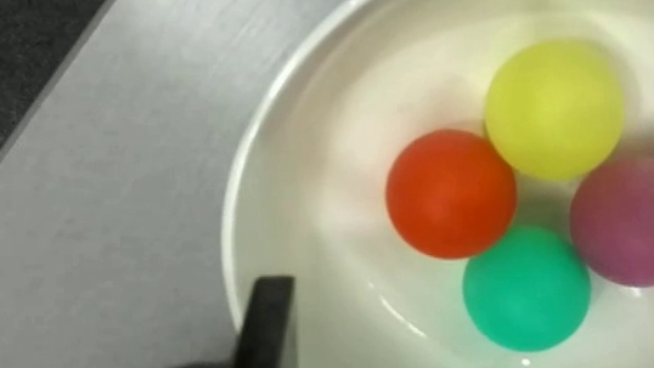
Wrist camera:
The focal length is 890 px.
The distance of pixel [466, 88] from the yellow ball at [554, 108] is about 36 millimeters.
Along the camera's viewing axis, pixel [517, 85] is 247 millimeters out.
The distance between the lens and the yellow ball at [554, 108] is 242 millimeters.
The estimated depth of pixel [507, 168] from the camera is 263 millimeters.
